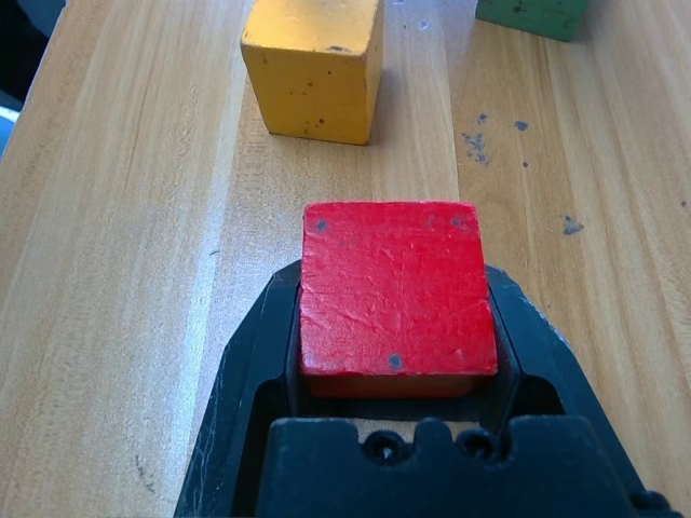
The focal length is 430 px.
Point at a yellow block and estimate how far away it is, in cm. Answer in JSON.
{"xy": [310, 51], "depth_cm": 11.8}
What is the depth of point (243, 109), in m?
0.165
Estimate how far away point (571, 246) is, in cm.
13.2
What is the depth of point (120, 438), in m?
0.117
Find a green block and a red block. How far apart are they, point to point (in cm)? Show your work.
Green block: at (553, 18), depth ≈ 15.9 cm
Red block: at (396, 315), depth ≈ 8.9 cm
Offset in the image plane ≈ 12.4 cm
Depth offset = 15.9 - 8.9 = 7.0 cm
Total distance = √(offset in the image plane² + depth offset²) = √(12.4² + 7.0²) = 14.2 cm
